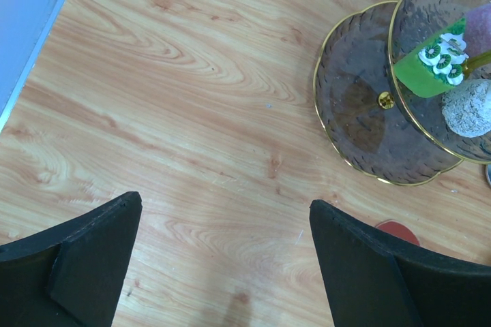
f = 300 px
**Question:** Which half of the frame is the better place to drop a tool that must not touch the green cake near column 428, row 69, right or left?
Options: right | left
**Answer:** left

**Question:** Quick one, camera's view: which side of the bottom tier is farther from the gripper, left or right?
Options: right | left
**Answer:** right

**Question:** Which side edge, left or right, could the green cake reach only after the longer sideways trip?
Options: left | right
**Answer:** left

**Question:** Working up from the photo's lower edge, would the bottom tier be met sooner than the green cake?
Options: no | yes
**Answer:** yes

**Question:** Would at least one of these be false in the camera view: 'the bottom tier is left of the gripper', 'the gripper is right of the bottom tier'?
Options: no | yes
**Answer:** yes

